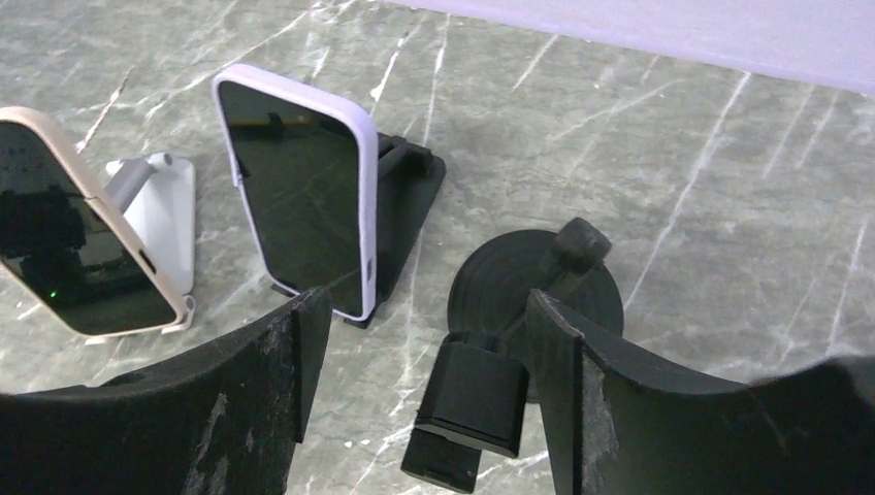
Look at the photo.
Input: right or left: where does the white stand @ (154, 222) have to go to get to the lilac-cased phone @ (299, 196)?
Output: right
Input: To be at the white stand @ (154, 222), must the lilac-cased phone @ (299, 196) go farther from the camera or closer to it?
Output: farther
Input: In the frame, are the gripper jaws left or right of the black folding stand @ (408, 196)?
Output: right
